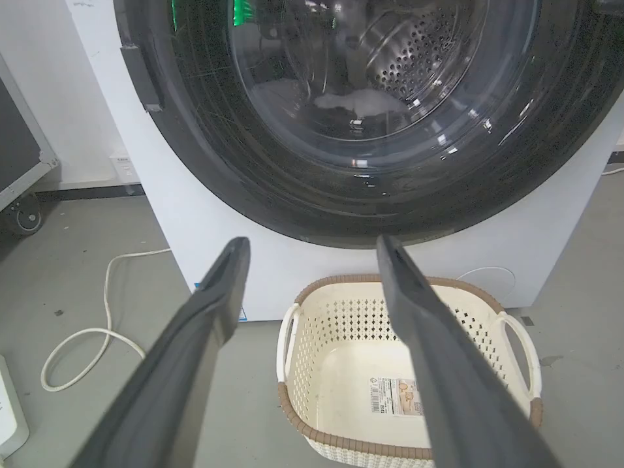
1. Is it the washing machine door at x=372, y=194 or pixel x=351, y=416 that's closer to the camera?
The washing machine door at x=372, y=194 is nearer the lens.
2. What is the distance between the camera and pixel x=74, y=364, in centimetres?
Pixel x=74, y=364 sits about 61.6 centimetres away.
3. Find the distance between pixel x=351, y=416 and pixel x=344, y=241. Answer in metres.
My estimate is 0.277 metres.
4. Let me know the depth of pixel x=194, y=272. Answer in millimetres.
Approximately 526 millimetres.
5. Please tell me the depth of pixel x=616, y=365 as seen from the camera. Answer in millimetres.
Maybe 505 millimetres.
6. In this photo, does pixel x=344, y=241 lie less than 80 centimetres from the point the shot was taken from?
yes
